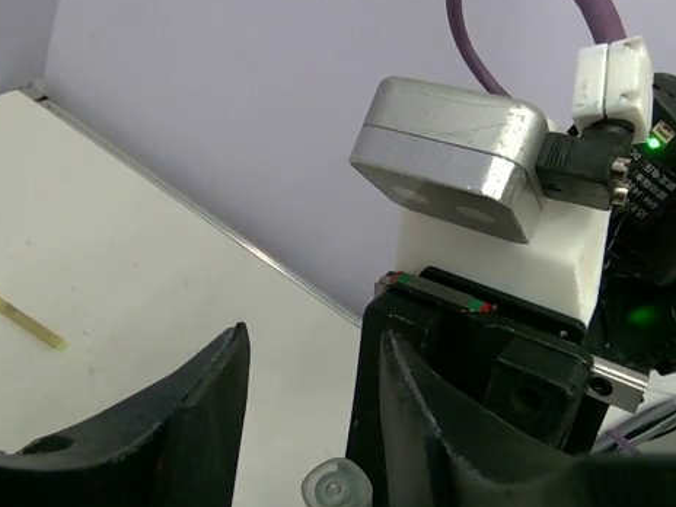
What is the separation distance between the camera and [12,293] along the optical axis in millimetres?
579

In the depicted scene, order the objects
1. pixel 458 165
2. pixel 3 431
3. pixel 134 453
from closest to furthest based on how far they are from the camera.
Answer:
pixel 134 453 < pixel 458 165 < pixel 3 431

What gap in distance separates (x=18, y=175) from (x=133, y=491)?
0.737m

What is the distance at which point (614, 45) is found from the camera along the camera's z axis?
13.0 cm

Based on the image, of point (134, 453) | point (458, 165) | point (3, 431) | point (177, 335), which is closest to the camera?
point (134, 453)

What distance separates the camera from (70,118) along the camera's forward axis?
0.834 metres

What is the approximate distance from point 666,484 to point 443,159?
101mm

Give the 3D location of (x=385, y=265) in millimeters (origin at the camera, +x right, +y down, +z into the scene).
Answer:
(69, 19, 836)

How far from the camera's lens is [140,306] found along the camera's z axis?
0.652 m

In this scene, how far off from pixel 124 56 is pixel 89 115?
0.122m

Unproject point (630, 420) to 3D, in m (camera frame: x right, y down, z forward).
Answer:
(0.404, 0.231, 0.774)

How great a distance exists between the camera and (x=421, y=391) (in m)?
0.100

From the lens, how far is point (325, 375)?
72.8 cm

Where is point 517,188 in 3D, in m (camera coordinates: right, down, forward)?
(0.039, -0.014, 0.123)

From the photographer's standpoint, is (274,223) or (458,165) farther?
(274,223)

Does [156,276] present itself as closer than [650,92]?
No

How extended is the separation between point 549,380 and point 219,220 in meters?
0.738

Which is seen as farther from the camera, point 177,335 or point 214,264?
point 214,264

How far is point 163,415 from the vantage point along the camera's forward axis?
0.284 feet

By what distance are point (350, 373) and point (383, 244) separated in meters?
0.192

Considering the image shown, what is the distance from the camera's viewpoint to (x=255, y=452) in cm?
59.7

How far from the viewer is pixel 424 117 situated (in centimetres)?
13.2

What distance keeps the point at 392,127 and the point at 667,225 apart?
114 millimetres
